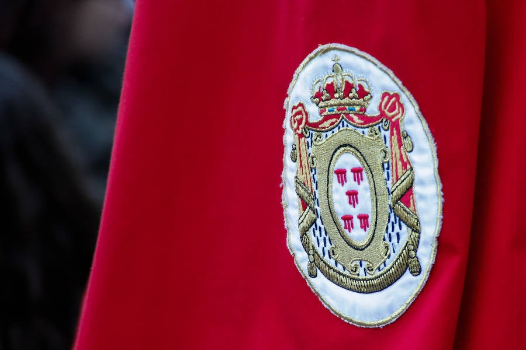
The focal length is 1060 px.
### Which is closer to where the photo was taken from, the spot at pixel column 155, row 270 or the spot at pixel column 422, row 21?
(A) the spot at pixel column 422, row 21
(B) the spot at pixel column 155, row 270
(A) the spot at pixel column 422, row 21

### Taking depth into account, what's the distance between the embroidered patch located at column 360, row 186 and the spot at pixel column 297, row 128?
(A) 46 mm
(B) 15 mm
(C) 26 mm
(A) 46 mm

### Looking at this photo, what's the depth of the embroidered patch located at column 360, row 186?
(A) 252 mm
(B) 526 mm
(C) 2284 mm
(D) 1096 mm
(B) 526 mm

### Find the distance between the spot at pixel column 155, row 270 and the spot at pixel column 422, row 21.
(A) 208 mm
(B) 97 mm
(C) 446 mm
(A) 208 mm

